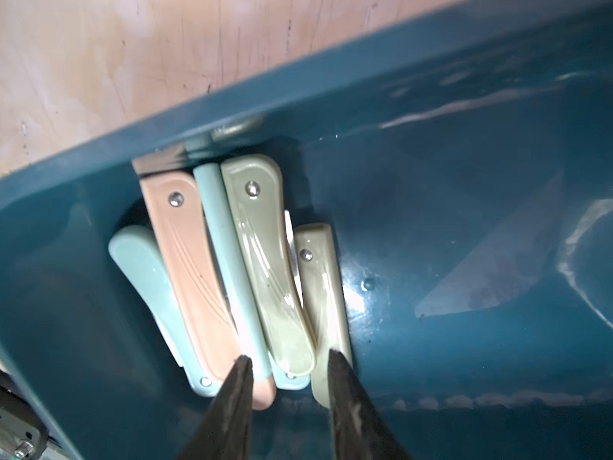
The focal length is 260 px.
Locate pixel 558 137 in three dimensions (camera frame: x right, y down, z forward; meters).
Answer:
(0.089, -0.030, 0.096)

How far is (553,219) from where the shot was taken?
0.106 meters

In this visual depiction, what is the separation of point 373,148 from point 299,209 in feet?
0.129

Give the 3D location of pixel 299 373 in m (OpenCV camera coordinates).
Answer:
(-0.004, 0.064, 0.125)

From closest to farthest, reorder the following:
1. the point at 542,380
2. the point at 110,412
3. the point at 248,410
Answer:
the point at 248,410, the point at 110,412, the point at 542,380

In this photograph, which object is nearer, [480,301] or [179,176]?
[179,176]

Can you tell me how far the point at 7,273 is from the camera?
0.077 m

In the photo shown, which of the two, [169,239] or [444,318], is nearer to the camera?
[169,239]

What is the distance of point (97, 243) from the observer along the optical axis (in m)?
0.106

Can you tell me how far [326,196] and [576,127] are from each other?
0.293 feet

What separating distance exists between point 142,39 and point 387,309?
0.514ft

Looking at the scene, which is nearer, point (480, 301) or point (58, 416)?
point (58, 416)

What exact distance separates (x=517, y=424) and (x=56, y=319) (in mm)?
202

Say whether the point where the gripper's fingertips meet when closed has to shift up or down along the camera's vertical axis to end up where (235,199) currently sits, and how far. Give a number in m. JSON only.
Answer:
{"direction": "up", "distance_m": 0.060}

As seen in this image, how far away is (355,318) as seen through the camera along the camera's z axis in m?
0.135

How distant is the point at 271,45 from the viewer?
98 mm

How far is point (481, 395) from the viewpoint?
0.451ft

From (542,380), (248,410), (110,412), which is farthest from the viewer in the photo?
(542,380)

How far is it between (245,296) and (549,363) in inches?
5.71

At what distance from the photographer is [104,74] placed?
10.8 cm

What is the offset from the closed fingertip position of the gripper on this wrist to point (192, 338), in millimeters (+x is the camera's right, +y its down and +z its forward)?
(-47, -3, 20)

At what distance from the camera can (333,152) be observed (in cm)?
10.7

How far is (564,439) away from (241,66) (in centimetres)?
19.9

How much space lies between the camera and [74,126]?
0.119 meters

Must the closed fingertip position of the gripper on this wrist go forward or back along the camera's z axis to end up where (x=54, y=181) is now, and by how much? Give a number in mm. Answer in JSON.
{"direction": "back", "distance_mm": 29}

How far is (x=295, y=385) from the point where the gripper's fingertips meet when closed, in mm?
52

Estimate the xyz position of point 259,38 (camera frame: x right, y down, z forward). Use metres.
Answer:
(-0.018, -0.069, 0.097)
